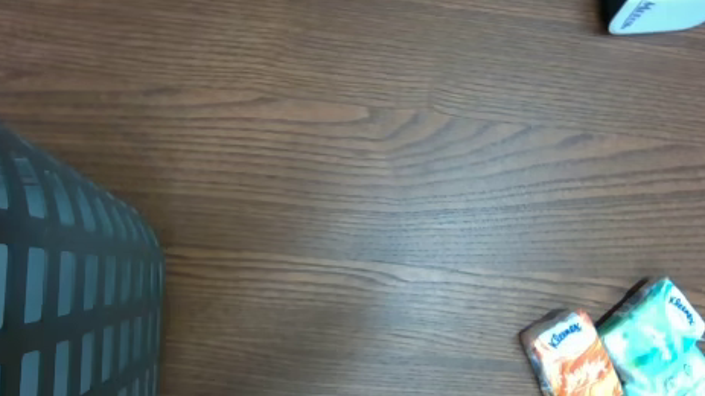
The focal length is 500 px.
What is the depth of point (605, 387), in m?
0.380
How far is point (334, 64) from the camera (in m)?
0.393
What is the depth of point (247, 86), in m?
0.387
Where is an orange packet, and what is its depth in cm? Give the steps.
Position in the image: (562, 344)
Endpoints: (538, 379), (603, 346)
Span in the image = sqrt((603 - 538)^2 + (379 - 346)^2) = 73 px
Actual span: about 5.6 cm
Distance from the camera = focal length * actual span / span in the image = 500 * 5.6 / 73 = 38.4 cm
